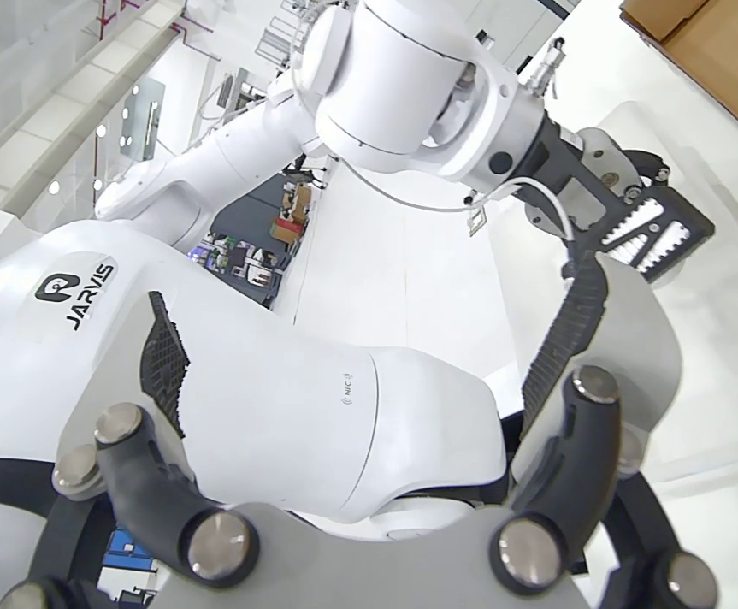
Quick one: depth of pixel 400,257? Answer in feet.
Estimated at 9.2 ft.
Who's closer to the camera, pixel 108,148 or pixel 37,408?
Pixel 37,408 is the nearer one.
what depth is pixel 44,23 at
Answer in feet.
Its depth is about 14.1 ft.
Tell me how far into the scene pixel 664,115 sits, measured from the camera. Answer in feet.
1.3 ft from the camera.
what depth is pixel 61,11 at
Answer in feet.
Maybe 14.4 ft.
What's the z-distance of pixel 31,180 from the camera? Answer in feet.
14.0 ft from the camera.
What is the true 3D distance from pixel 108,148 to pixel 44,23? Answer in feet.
About 5.4 ft.
